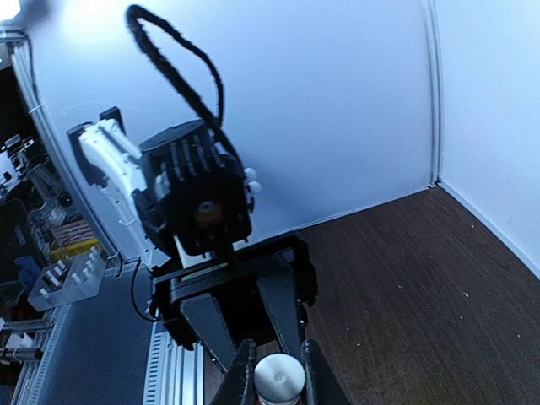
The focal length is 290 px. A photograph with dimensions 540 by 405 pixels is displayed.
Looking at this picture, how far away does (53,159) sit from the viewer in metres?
0.586

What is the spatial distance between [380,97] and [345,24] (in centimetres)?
21.0

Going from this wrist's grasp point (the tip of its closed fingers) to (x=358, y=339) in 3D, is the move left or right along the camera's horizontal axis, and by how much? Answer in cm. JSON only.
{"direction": "right", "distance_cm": 14.8}

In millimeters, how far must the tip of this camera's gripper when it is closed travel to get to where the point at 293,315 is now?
45

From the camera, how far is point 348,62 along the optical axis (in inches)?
24.20

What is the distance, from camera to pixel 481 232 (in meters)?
0.560

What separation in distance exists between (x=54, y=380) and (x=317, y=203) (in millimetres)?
851

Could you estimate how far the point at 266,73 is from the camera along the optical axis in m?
0.602

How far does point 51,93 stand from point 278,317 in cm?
73.8

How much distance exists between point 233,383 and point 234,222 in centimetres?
7.1

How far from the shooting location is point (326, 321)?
1.643 ft

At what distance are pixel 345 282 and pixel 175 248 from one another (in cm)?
41.1

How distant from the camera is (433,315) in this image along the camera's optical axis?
44.2 centimetres

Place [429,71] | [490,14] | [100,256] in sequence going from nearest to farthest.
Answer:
[490,14] < [429,71] < [100,256]

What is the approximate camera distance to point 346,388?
0.382 m

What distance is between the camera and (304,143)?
701 millimetres

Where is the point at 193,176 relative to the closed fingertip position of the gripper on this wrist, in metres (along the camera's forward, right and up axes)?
(0.010, -0.031, 0.063)

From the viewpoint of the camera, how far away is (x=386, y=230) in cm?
66.2

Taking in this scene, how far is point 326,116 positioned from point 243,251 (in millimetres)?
574

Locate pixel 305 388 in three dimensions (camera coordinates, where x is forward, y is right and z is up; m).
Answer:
(0.065, 0.009, -0.050)

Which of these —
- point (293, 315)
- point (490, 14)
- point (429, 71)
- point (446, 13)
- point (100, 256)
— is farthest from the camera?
point (100, 256)

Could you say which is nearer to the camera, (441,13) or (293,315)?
(293,315)

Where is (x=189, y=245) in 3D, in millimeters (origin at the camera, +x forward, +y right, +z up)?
(127, -39, -21)

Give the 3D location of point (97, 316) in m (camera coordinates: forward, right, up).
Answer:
(0.618, -0.469, -0.309)

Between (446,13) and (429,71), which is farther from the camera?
(429,71)

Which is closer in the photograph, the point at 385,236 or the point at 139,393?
the point at 139,393

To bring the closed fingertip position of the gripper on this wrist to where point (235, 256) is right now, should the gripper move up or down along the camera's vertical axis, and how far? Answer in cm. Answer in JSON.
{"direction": "up", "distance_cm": 2.0}
